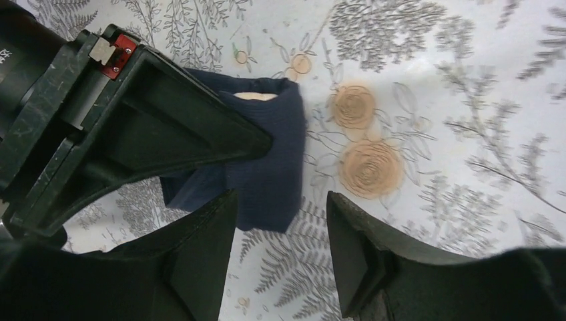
Q1. Is the navy cloth at (265, 178) still farther away than 1.1 cm along the line the tool tip is pointing?
A1. yes

